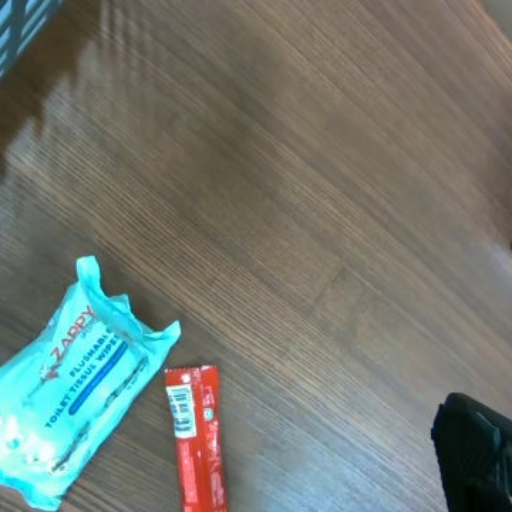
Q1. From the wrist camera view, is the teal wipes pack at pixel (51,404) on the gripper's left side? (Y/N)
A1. Y

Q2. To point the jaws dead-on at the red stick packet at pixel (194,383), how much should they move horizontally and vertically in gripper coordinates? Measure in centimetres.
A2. left 0.9 centimetres, down 13.5 centimetres

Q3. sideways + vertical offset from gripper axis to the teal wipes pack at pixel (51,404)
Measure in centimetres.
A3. left 8.3 centimetres, down 10.6 centimetres

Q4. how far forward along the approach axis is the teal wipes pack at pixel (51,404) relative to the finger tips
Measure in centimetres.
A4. 11.4 centimetres

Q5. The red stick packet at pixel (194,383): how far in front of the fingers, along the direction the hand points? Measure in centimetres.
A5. 16.4 centimetres

